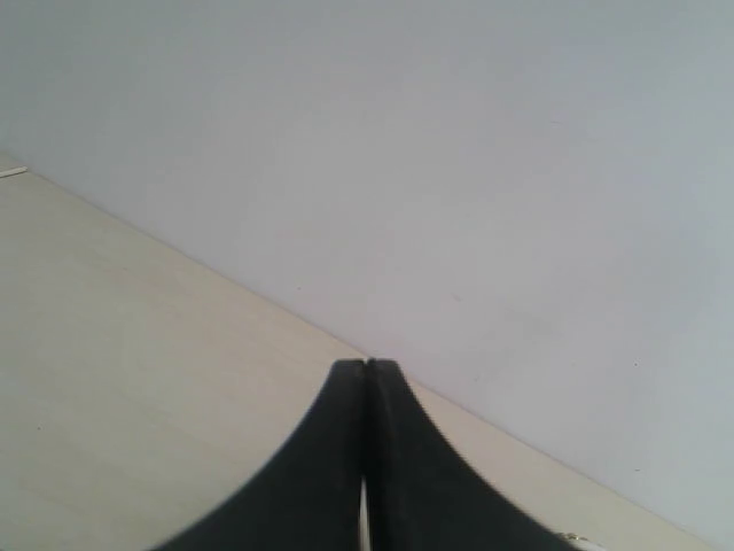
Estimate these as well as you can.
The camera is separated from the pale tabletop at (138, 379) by 451 mm.
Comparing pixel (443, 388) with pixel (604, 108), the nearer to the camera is pixel (604, 108).
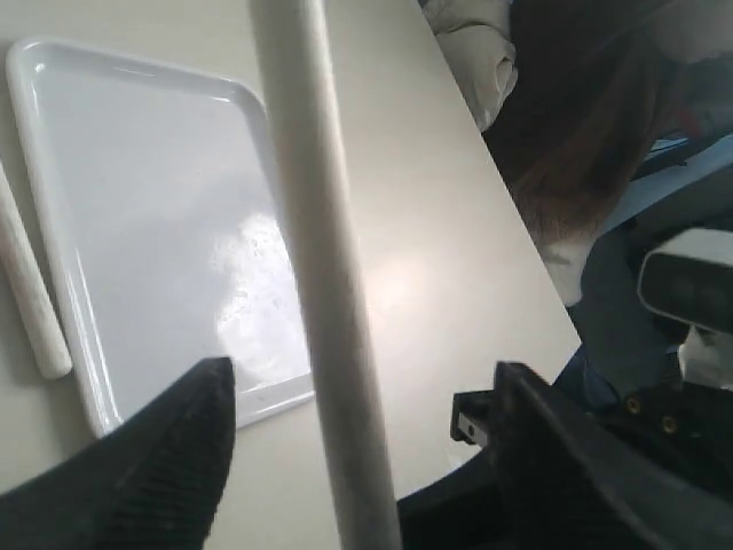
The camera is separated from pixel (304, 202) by 97 mm.
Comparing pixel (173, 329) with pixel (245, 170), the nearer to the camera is pixel (173, 329).
